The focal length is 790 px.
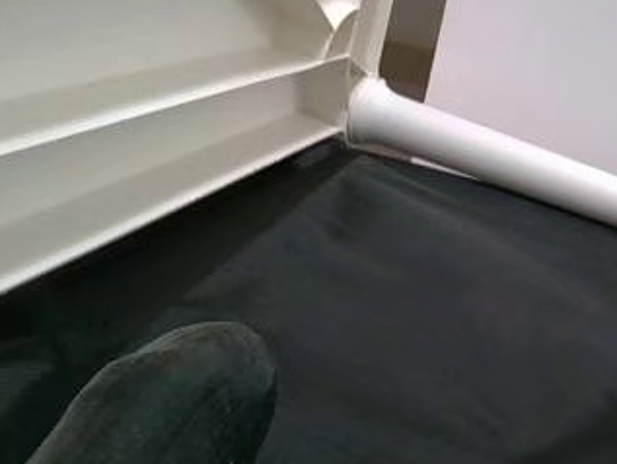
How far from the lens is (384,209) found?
0.494 metres

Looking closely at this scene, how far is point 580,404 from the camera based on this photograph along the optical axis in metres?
0.347

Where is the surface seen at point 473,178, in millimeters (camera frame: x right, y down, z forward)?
(115, -38, 541)

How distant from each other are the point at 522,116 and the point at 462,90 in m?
0.048

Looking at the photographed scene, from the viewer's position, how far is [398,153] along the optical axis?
54.7 cm

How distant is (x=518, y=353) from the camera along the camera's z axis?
378 millimetres

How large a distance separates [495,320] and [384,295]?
0.060 metres

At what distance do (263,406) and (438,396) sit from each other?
253mm

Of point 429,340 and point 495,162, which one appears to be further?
point 495,162

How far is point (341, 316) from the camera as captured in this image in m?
0.376

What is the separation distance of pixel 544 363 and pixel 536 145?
24.3 centimetres

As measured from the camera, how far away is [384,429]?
0.311m

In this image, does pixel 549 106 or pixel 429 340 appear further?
pixel 549 106

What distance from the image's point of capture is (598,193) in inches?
20.28

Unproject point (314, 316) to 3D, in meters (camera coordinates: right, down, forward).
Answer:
(0.003, 0.039, 0.369)

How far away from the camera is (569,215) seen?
54.6 centimetres

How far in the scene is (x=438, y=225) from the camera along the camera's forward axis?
0.492 m

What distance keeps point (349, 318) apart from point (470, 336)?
0.204 feet

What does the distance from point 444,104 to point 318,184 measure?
0.139 metres

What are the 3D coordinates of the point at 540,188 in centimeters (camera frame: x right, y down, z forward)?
(15.8, -3.1, 52.4)
